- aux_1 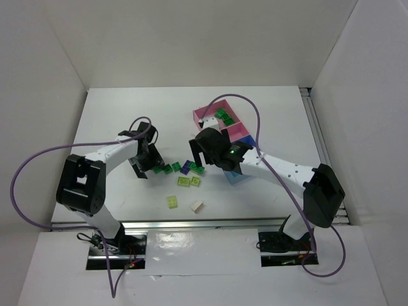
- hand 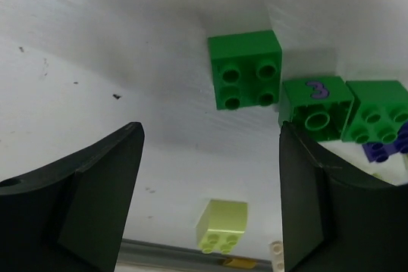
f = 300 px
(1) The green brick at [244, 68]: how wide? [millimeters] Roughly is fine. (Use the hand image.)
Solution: 30mm
